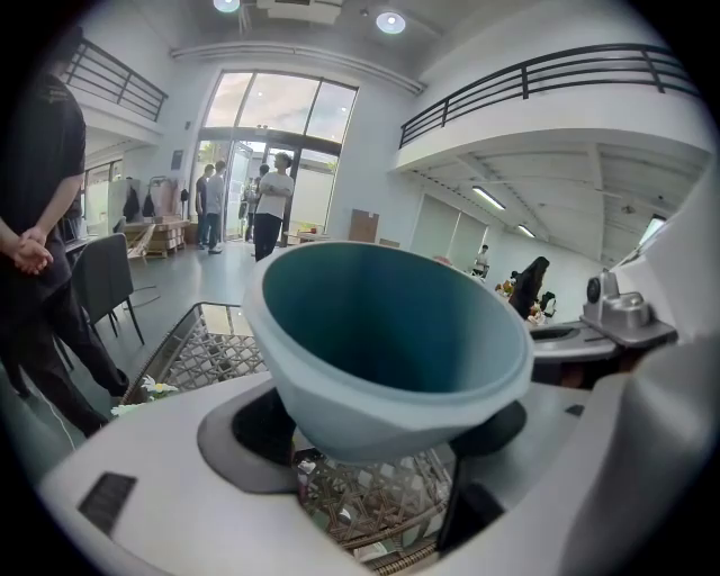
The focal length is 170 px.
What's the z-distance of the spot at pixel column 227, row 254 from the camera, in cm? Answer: 257
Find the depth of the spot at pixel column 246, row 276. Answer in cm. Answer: 207
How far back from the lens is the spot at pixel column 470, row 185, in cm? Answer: 322
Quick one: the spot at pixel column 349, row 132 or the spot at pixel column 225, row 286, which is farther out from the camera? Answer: spot at pixel column 349, row 132
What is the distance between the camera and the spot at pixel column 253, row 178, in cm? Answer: 307
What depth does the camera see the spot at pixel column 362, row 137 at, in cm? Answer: 314
